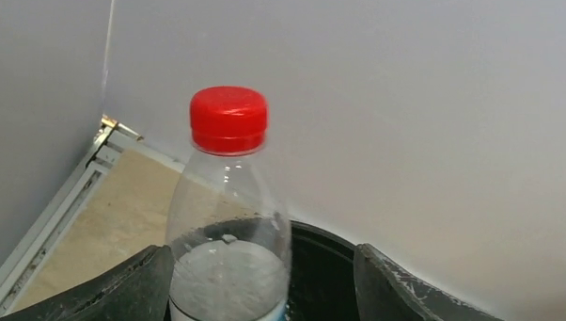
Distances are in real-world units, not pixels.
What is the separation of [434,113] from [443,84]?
0.035 m

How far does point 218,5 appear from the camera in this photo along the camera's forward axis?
388mm

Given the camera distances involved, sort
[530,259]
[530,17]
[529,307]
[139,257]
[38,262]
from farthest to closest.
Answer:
[529,307]
[530,259]
[38,262]
[530,17]
[139,257]

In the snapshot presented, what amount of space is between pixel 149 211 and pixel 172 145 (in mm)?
101

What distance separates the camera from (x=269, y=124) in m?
0.483

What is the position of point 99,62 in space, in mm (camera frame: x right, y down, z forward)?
(-207, -110, 461)

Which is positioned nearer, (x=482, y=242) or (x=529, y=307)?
(x=482, y=242)

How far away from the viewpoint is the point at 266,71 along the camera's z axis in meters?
0.428

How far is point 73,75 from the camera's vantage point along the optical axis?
0.407 meters

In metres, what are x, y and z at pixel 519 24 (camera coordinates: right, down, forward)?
(0.187, -0.107, 0.325)

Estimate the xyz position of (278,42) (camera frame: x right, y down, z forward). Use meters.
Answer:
(-0.004, -0.113, 0.399)

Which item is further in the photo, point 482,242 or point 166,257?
point 482,242

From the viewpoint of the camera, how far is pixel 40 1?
295 millimetres

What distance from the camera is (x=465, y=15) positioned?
33.2 centimetres

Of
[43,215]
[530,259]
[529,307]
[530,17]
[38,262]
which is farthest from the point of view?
[529,307]

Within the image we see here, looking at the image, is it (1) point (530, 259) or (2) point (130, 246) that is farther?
(1) point (530, 259)

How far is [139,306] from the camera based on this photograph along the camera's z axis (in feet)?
0.363

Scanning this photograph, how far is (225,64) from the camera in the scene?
1.433 ft

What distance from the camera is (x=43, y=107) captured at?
0.374m

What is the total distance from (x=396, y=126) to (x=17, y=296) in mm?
438

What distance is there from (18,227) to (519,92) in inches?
20.46

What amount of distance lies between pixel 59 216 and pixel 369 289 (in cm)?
45.1

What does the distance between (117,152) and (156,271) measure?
0.466 m
